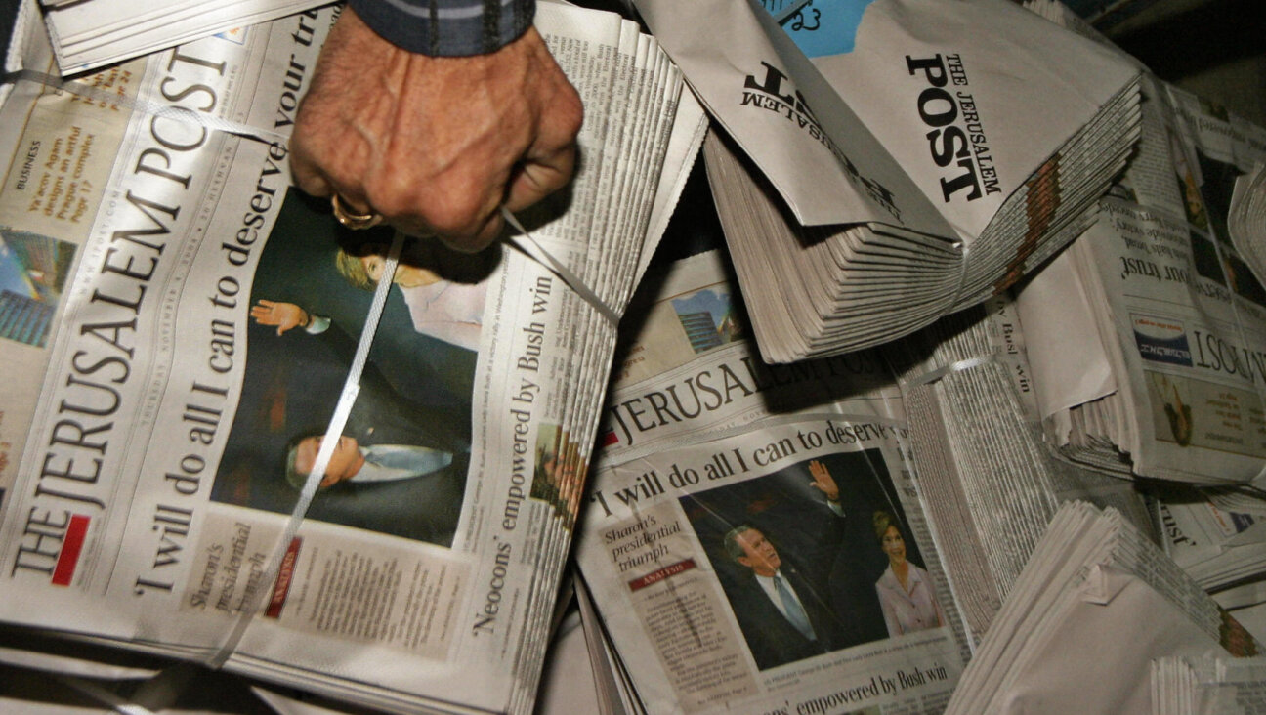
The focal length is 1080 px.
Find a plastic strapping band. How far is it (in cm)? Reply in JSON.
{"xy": [320, 456], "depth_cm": 43.6}
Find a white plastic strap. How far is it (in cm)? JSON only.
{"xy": [557, 269], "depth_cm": 46.5}
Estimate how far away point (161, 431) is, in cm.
42.5
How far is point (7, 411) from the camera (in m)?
0.411
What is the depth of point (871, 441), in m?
0.630
